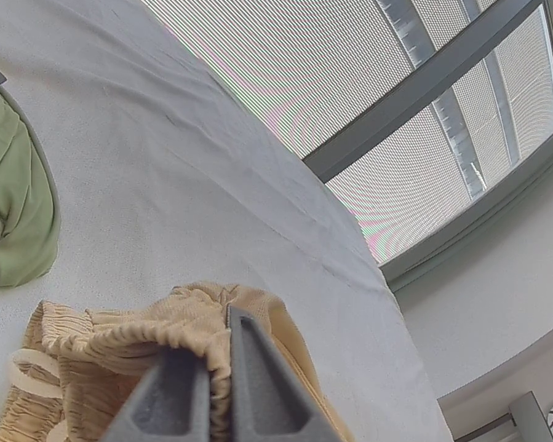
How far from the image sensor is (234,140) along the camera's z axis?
754 millimetres

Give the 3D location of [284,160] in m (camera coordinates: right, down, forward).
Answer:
(0.031, -0.210, 1.105)

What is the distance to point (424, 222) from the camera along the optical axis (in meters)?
2.029

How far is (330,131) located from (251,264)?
1.203 metres

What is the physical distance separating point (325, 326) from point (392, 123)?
1.122 meters

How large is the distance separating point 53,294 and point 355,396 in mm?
494

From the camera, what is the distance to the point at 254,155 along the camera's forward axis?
829 mm

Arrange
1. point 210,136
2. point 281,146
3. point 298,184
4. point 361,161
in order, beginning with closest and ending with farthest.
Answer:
point 210,136 < point 298,184 < point 281,146 < point 361,161

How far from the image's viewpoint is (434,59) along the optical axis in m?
1.344

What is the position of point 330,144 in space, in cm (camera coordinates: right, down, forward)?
(27.2, -36.8, 154.5)

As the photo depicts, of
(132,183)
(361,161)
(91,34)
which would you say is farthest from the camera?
(361,161)

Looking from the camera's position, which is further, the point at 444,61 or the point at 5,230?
the point at 444,61

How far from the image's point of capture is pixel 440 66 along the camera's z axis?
4.319 ft

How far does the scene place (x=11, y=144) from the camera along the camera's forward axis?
0.557 ft

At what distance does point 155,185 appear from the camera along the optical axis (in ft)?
1.208

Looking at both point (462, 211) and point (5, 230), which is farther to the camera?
point (462, 211)

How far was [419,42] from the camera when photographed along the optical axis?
1292 mm

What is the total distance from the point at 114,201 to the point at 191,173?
0.609 feet

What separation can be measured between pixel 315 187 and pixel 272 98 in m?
0.425

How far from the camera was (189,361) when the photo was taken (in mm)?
69

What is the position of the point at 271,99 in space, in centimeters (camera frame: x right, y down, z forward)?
(-1.1, -51.5, 130.5)

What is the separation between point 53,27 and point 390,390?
3.037 feet

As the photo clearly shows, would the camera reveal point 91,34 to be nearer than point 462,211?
Yes
